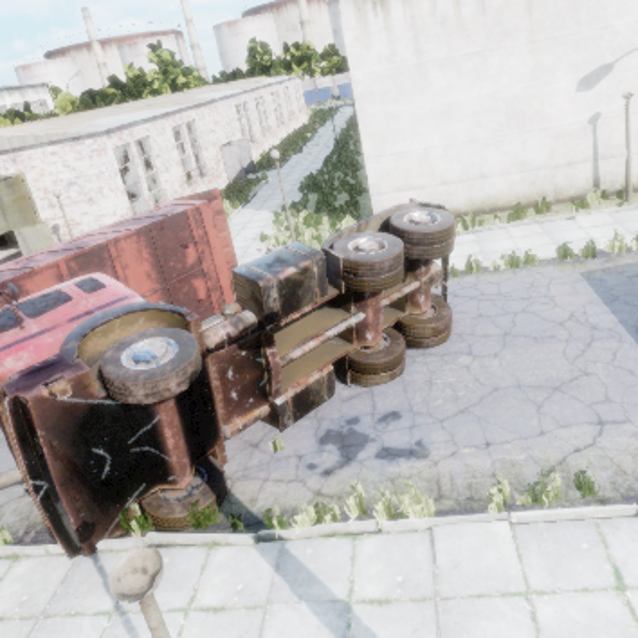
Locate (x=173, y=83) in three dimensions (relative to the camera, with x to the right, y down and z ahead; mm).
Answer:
(-17208, -28155, 66945)

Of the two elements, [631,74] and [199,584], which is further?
[631,74]

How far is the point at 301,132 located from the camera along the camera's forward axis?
169 feet

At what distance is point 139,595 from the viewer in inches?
140

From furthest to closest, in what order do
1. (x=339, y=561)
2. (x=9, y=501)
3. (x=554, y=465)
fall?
(x=9, y=501) > (x=554, y=465) > (x=339, y=561)

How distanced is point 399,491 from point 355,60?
1426 cm

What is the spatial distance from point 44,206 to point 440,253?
1799 centimetres

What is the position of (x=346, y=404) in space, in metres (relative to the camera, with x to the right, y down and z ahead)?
(0.53, 1.52, 10.72)

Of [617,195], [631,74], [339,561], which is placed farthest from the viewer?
[617,195]

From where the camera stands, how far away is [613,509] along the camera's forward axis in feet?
23.7

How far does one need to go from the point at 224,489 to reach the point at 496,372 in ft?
17.2

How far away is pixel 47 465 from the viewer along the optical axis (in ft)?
25.0

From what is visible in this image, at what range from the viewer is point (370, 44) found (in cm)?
1756

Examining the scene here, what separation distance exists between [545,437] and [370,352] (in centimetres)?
349

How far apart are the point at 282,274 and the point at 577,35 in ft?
45.7

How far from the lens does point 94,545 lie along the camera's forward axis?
857 centimetres

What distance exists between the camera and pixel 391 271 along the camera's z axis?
9922 millimetres

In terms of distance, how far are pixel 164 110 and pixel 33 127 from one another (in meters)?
6.12

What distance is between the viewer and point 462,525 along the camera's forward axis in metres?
7.55

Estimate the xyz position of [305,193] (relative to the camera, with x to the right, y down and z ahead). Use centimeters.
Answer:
(-60, -583, 2610)

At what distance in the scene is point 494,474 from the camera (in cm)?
836

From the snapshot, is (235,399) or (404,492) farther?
(235,399)

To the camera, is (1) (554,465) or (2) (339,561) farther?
(1) (554,465)
